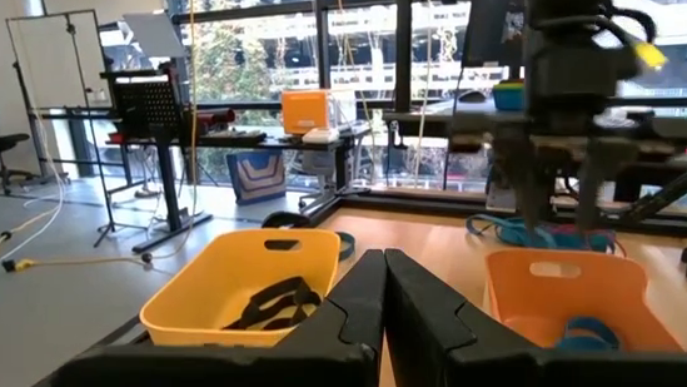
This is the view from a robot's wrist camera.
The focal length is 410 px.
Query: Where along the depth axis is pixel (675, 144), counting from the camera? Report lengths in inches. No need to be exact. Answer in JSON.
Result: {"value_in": 12}
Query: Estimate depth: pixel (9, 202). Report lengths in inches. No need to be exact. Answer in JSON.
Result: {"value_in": 143}
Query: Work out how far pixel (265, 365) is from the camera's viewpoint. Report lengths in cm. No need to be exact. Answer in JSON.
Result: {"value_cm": 3}
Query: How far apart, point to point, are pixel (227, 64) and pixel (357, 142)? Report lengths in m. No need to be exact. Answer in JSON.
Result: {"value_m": 1.95}
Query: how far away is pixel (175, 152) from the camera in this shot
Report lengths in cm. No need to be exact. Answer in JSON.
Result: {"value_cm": 291}
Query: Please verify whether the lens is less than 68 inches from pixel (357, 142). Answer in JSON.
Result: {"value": false}
